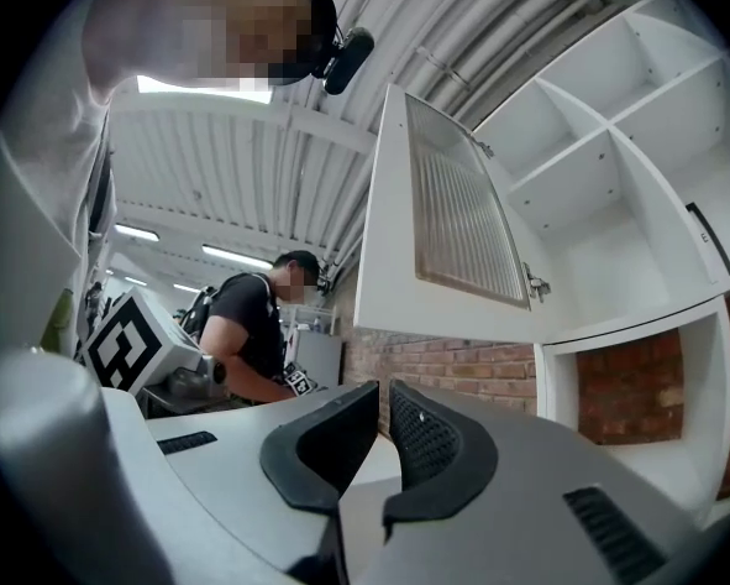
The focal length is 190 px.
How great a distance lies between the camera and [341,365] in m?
2.183

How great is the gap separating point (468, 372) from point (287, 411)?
771mm

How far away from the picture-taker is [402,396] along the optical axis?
0.304 ft

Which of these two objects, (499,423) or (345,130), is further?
(345,130)

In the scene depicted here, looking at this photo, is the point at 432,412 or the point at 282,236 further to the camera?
the point at 282,236

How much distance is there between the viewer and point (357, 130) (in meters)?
1.214

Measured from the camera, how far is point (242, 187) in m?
1.864

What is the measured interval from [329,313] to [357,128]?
2.371 meters

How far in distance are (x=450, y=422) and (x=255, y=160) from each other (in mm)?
2321

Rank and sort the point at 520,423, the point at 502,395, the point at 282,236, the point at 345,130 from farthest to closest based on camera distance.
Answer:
1. the point at 282,236
2. the point at 345,130
3. the point at 502,395
4. the point at 520,423

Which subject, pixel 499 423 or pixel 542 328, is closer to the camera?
pixel 499 423

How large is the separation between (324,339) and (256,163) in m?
2.003

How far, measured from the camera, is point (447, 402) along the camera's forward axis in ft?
0.259

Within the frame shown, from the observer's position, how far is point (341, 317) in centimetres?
261.0

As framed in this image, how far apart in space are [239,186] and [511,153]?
2563mm

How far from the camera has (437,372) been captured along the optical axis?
79.2 cm

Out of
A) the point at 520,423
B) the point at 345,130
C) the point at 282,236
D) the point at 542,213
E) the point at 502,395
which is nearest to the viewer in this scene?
the point at 520,423

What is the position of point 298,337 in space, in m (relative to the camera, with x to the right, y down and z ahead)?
(-0.718, 0.474, 1.943)

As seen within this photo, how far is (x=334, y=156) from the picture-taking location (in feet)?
4.905

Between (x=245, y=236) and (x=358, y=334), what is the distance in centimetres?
239.1

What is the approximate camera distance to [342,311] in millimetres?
2605

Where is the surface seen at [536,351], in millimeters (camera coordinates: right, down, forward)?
(271, 96, 221)

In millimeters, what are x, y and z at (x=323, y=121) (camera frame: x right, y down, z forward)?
(-343, -1272, 1110)
